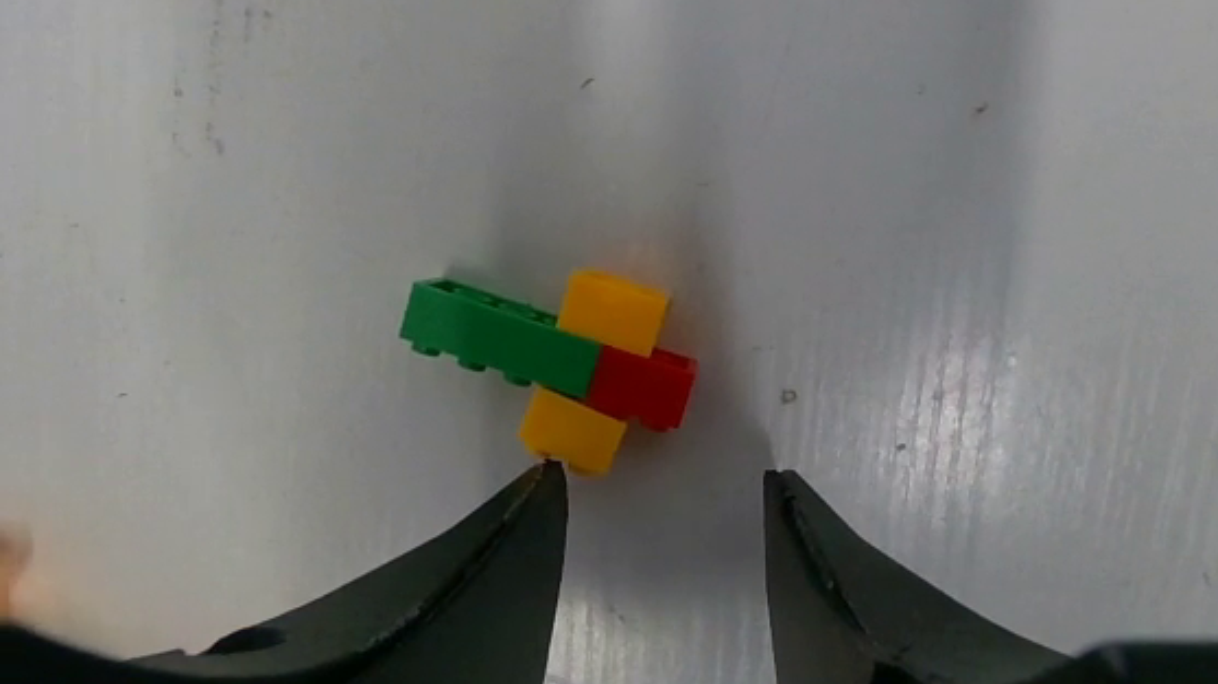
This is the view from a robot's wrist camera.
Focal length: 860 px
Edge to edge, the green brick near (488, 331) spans twelve millimetres.
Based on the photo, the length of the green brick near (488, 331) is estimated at thirty-two millimetres.
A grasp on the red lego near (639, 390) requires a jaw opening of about sixteen millimetres.
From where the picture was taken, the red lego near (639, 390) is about one hundred thirty-nine millimetres away.
